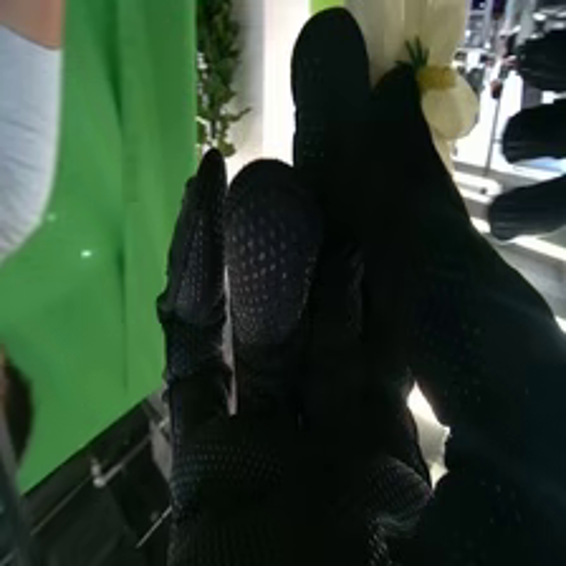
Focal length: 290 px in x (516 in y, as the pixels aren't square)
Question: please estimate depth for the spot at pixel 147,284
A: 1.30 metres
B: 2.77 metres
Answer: A: 1.30 metres

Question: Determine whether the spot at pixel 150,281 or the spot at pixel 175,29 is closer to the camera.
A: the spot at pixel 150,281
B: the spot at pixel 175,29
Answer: B: the spot at pixel 175,29

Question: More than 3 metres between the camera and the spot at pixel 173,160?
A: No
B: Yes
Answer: A: No

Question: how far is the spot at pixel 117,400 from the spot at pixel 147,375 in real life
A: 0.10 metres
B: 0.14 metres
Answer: B: 0.14 metres

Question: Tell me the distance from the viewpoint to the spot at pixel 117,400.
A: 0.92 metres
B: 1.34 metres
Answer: B: 1.34 metres

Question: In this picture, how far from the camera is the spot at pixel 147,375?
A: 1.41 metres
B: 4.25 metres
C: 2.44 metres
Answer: A: 1.41 metres

